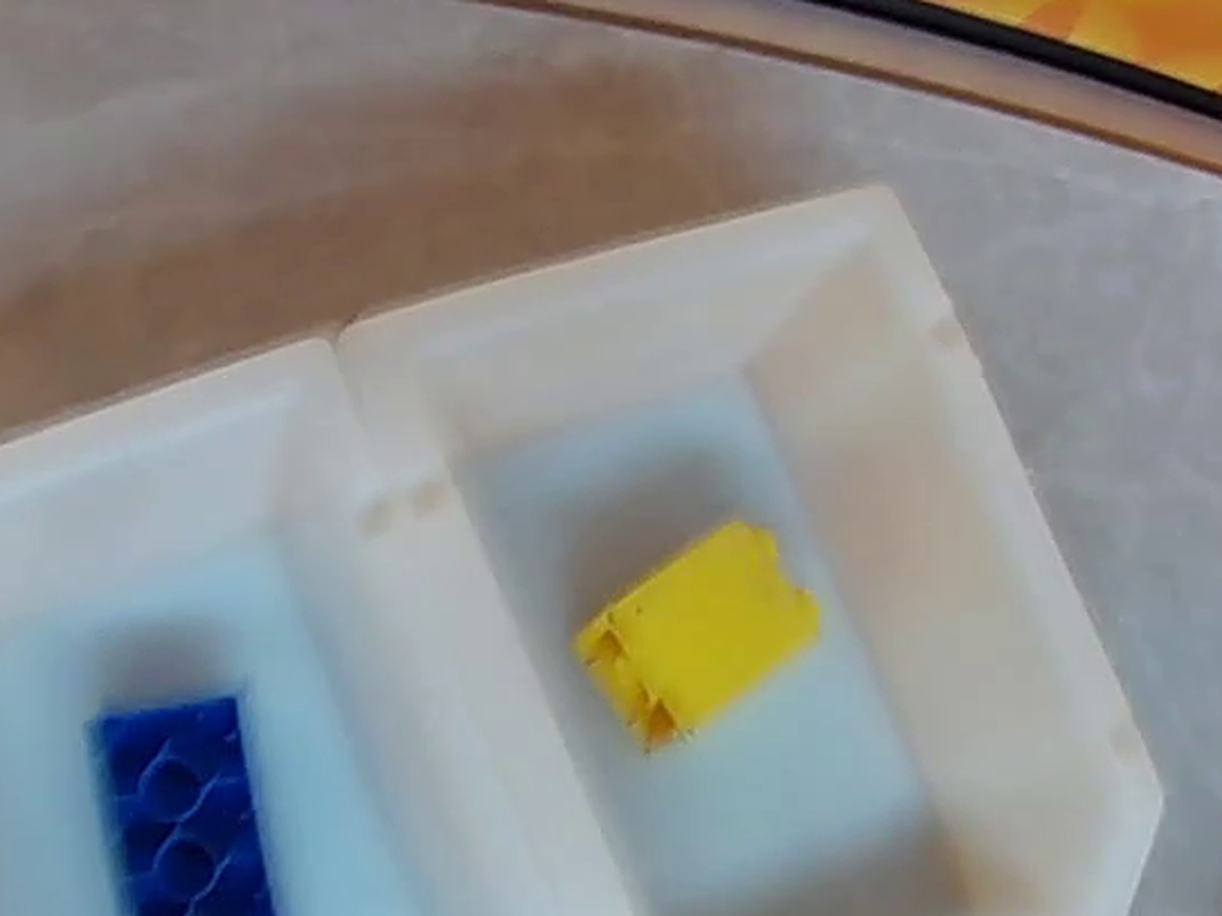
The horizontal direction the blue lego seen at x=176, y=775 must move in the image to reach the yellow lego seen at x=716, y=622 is right.
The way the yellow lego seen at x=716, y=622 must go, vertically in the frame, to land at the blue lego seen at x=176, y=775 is down.
